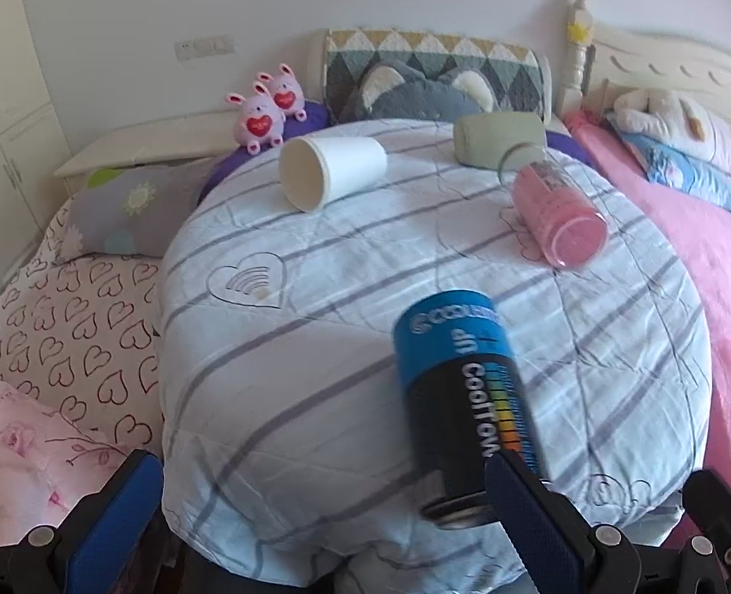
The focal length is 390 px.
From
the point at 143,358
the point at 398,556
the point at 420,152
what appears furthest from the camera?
the point at 143,358

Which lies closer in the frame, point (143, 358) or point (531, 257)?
point (531, 257)

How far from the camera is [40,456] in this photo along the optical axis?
0.408 meters

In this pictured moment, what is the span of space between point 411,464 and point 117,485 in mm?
160

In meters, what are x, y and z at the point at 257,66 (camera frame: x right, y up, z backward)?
(-0.376, 0.882, -1.248)

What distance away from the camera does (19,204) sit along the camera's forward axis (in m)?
1.262

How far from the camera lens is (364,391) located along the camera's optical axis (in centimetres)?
23.0

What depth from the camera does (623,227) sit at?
15.00 inches

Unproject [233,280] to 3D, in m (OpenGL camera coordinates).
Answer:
(-0.105, 0.014, -0.298)

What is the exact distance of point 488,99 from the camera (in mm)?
966

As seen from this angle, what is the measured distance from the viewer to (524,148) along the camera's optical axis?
36.1 cm

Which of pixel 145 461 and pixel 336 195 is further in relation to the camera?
pixel 336 195

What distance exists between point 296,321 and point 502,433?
16.4 centimetres

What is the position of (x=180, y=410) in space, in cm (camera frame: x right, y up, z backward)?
(-13.4, -8.1, -25.3)

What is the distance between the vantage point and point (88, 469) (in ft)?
1.433

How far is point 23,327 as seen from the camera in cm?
82.0

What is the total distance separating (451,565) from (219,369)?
196 mm

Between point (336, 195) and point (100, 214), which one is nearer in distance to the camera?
point (336, 195)

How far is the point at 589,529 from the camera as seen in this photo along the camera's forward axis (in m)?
0.066

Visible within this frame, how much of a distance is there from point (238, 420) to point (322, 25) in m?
1.367

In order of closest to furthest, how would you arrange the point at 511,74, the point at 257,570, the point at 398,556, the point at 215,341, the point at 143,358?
the point at 398,556, the point at 215,341, the point at 257,570, the point at 143,358, the point at 511,74

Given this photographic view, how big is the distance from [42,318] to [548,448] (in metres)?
1.226

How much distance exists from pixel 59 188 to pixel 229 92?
1075 millimetres
